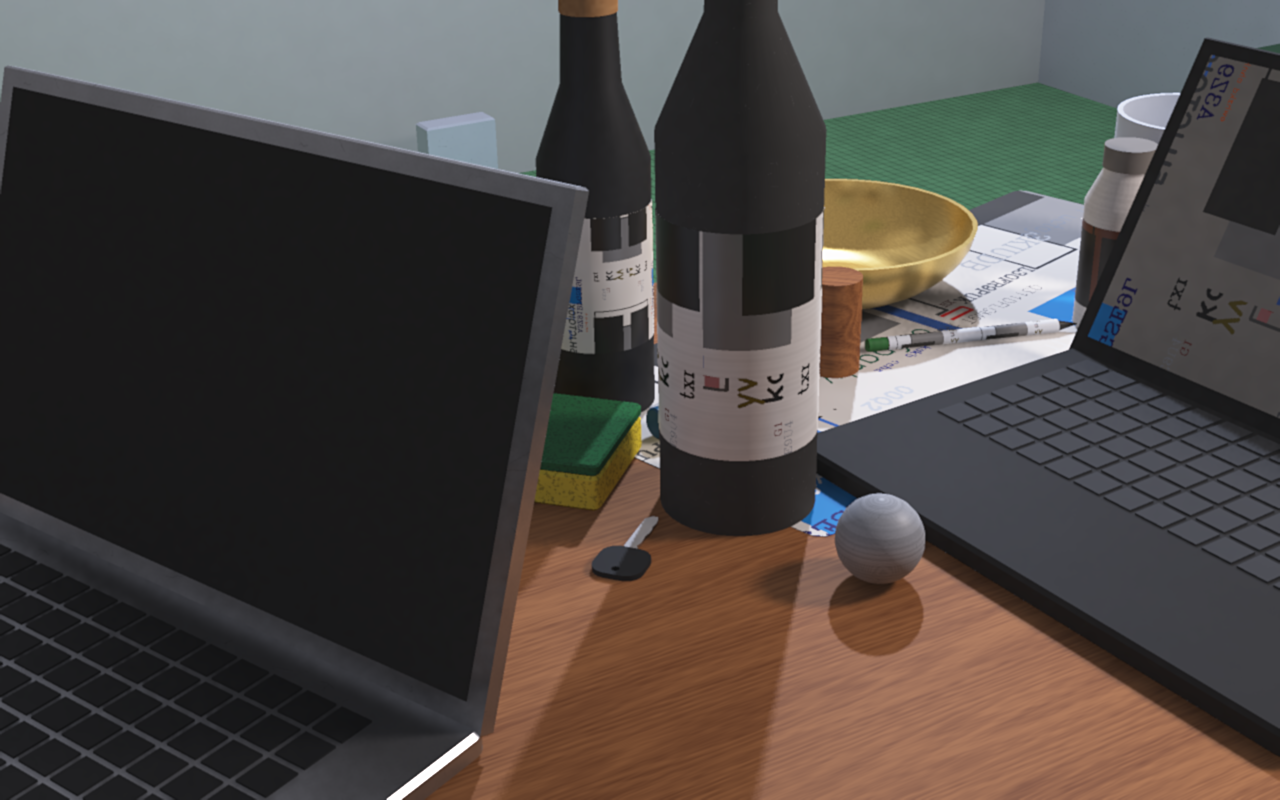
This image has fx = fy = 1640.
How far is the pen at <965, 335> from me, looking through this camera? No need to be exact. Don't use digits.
ninety-six centimetres
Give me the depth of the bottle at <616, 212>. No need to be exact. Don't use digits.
eighty-three centimetres
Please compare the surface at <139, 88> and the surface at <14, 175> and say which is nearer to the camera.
the surface at <14, 175>
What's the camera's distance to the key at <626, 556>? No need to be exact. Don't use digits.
seventy-five centimetres
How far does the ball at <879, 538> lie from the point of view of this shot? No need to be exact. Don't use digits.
seventy-one centimetres
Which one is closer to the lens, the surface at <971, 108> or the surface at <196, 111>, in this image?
the surface at <196, 111>
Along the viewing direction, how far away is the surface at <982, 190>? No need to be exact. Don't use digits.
three hundred forty-six centimetres
